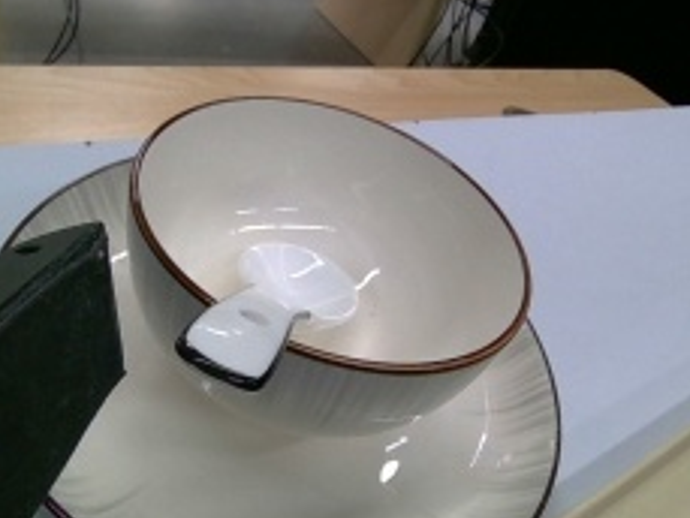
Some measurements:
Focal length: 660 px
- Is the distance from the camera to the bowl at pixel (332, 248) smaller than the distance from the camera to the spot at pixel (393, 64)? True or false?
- True.
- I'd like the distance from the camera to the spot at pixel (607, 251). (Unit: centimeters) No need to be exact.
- About 37cm.
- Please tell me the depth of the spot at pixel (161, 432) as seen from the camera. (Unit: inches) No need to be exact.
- About 8in.
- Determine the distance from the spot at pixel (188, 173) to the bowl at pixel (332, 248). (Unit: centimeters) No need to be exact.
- About 6cm.
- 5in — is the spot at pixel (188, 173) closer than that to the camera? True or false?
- False.
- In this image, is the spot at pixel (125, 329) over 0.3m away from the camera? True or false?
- False.
